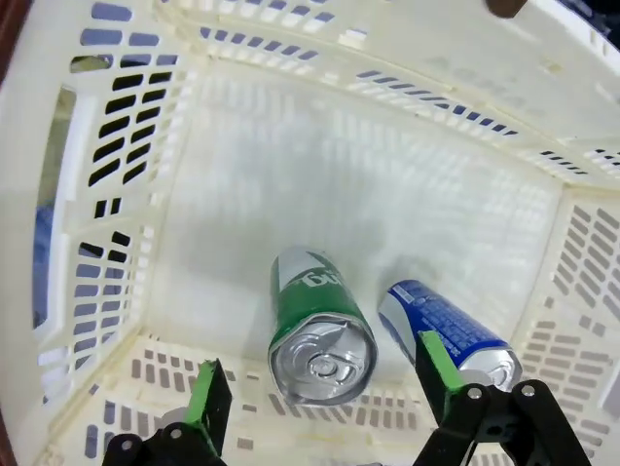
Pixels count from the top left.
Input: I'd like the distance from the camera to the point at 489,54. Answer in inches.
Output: 5 inches.
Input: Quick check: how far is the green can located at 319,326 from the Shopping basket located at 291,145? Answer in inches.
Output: 6 inches.
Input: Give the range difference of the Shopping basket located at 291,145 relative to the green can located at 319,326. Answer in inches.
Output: 4 inches.
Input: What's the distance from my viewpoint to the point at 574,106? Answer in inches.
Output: 5 inches.
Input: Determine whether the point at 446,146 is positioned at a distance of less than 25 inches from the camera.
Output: Yes.
